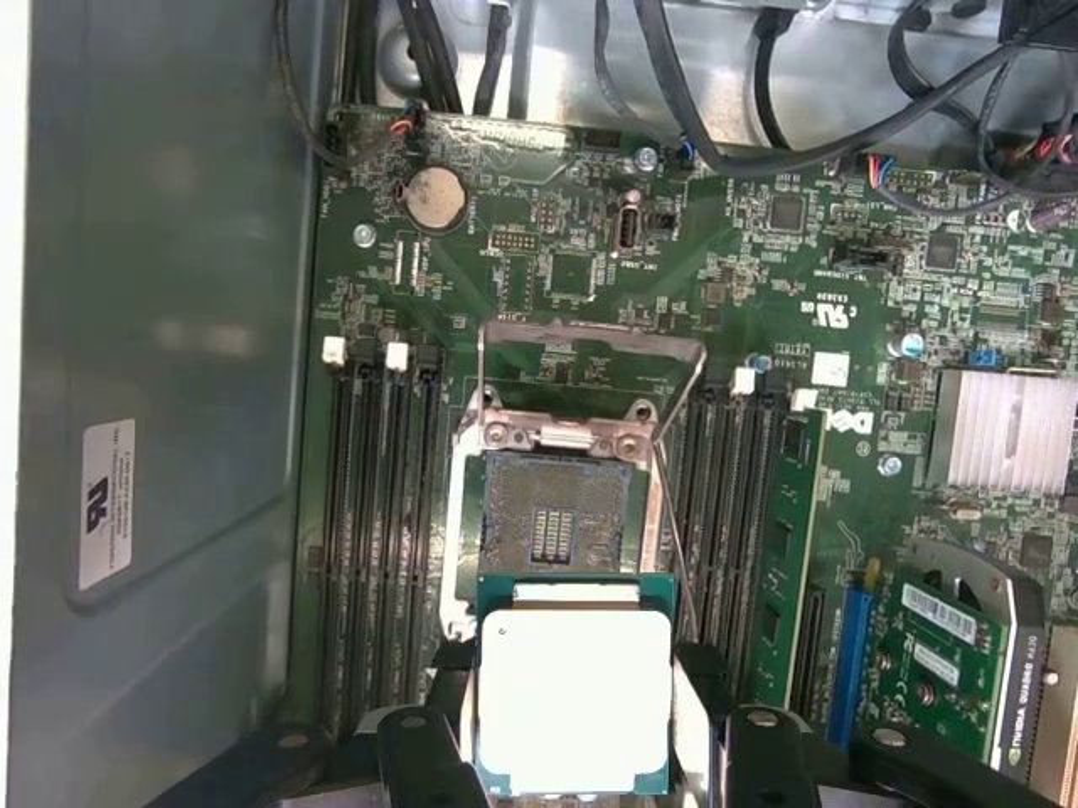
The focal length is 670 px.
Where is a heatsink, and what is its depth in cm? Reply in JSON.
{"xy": [1004, 425], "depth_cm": 23.2}
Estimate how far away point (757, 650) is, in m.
0.240
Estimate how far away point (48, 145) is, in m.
0.090
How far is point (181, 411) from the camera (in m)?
0.151
